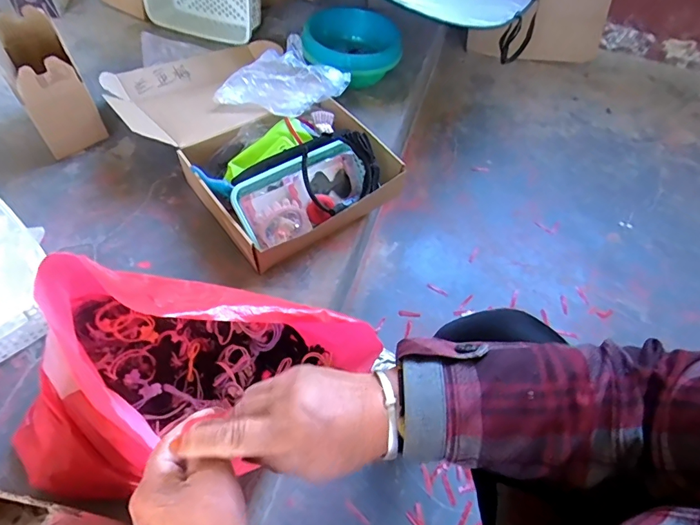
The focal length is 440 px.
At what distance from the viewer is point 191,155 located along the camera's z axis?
2.665 feet

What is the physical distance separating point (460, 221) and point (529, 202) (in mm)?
206

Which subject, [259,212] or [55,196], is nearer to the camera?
[259,212]

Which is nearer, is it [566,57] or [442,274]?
[442,274]

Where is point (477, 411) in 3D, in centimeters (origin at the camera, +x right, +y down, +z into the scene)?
(8.9, 10.3, 30.6)

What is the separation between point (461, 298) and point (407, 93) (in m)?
0.53

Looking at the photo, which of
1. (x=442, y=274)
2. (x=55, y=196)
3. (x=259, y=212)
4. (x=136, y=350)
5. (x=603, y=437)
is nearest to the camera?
(x=603, y=437)

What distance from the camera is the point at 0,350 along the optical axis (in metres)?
0.61

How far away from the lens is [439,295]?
98.5 centimetres

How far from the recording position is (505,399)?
0.31 meters

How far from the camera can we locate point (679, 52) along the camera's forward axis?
1620 mm

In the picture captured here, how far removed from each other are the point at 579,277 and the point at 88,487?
102.9cm

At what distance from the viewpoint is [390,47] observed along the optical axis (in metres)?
1.15

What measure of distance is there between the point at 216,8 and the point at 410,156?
67.1 cm

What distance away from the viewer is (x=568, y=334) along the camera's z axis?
0.95 m

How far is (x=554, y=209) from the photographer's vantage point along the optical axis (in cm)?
117.9

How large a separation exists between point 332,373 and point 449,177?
100.5 cm

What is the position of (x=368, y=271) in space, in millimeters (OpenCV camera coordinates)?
(41, 20, 994)

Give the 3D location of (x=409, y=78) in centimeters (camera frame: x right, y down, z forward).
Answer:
(15.3, -47.2, 113.4)

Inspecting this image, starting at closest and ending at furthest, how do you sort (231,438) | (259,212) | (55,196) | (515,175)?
1. (231,438)
2. (259,212)
3. (55,196)
4. (515,175)

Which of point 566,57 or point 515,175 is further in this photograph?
point 566,57

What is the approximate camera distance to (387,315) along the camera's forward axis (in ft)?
3.08

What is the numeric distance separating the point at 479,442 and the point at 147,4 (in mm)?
1345
